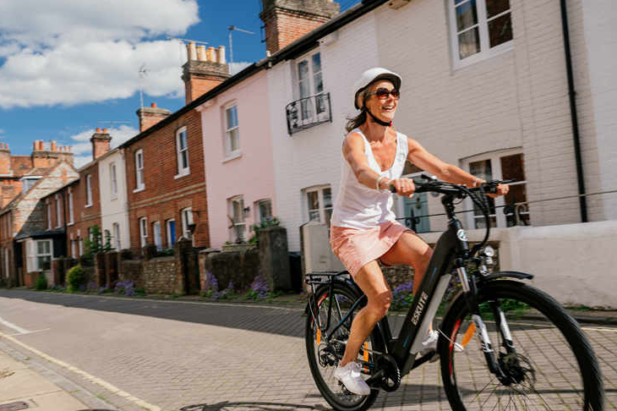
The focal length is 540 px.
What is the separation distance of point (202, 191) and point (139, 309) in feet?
20.9

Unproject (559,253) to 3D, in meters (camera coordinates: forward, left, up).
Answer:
(7.78, -3.62, -0.68)

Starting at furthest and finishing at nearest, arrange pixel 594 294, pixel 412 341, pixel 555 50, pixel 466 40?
pixel 466 40 → pixel 555 50 → pixel 594 294 → pixel 412 341

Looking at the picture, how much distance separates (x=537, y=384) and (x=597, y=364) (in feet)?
0.96

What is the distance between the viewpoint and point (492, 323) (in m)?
2.74

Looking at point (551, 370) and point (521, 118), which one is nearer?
point (551, 370)

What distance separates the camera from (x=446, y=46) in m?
10.7

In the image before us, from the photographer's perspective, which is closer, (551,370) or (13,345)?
(551,370)

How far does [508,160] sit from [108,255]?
60.4 ft

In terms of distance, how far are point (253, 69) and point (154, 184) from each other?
9181 millimetres

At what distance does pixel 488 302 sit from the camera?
2.77 metres

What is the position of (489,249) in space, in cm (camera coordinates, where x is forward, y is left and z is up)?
(262, -88, -21)

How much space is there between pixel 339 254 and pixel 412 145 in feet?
2.82

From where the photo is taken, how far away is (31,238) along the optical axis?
38315 millimetres

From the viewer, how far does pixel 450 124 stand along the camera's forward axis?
10661 millimetres

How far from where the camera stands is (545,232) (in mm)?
7969

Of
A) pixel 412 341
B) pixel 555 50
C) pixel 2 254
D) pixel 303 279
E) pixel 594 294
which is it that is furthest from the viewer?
pixel 2 254

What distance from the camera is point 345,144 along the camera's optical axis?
3322 millimetres

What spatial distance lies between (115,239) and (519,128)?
23.0 m

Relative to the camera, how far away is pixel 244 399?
4.75 meters

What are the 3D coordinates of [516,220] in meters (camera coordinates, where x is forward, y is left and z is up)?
(9.07, -3.49, -0.25)

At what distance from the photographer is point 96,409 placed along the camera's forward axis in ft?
16.0
